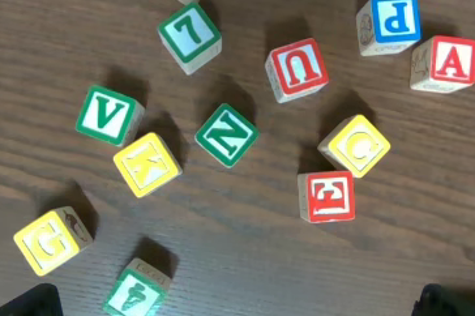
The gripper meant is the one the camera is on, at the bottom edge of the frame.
distance from fingertips to the cube near (445, 62) - 23.8 centimetres
